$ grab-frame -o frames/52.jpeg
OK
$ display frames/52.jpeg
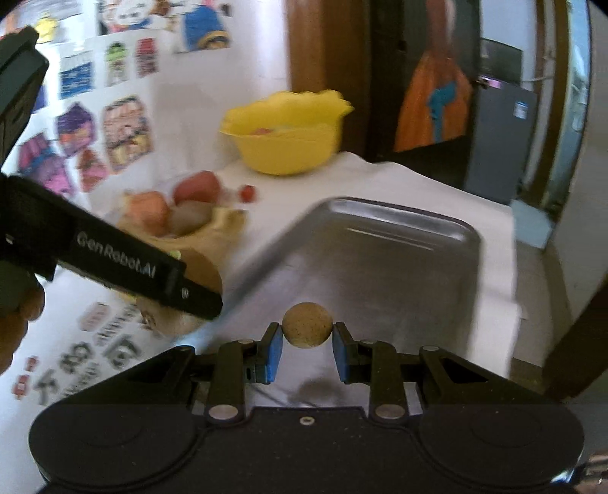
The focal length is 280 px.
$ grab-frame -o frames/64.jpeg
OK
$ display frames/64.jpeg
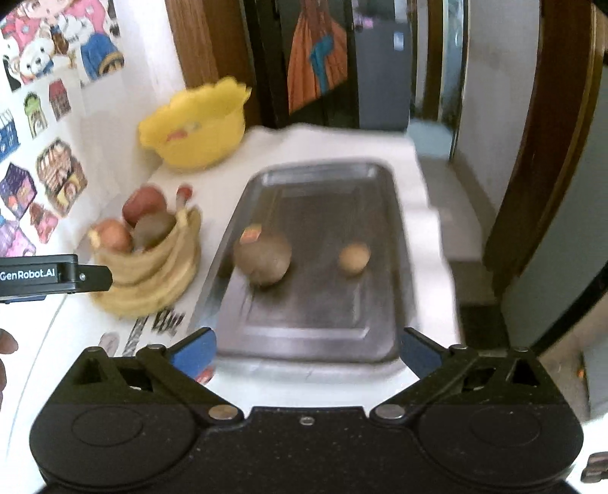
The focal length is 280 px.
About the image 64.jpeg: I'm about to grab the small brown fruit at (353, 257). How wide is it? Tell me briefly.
Looks like 0.028 m.

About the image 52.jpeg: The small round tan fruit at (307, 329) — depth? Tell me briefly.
I'd say 0.142 m.

